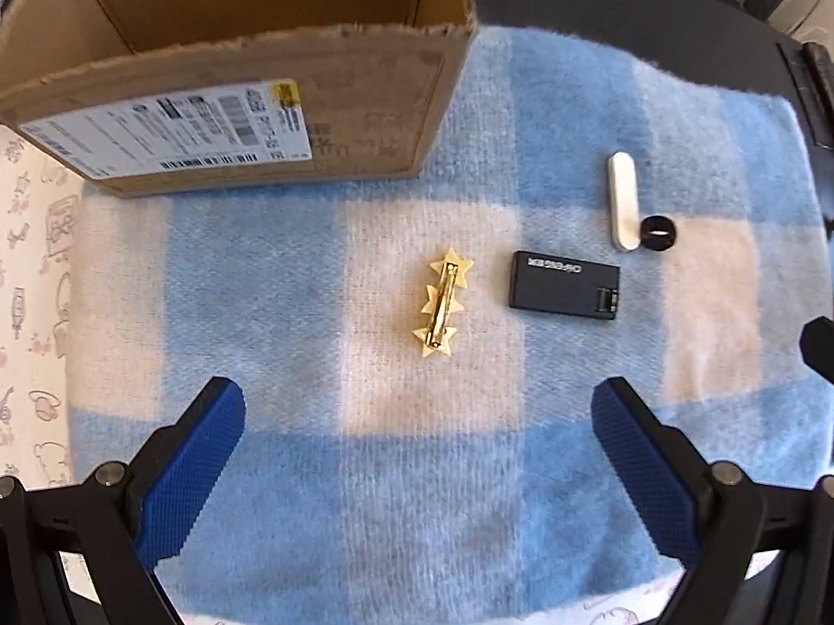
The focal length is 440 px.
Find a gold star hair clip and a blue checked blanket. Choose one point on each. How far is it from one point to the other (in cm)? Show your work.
Gold star hair clip: pixel (453, 268), depth ≈ 22.8 cm
Blue checked blanket: pixel (390, 488), depth ≈ 20.8 cm
Gap across the image ≈ 12.0 cm
Depth gap = 22.8 - 20.8 = 2.0 cm
Distance = √(gap across the image² + depth gap²) = √(12.0² + 2.0²) = 12.2 cm
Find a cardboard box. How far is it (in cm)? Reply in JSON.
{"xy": [247, 81], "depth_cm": 13.0}
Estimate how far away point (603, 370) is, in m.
0.233
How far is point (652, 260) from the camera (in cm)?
24.7
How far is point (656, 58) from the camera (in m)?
0.307
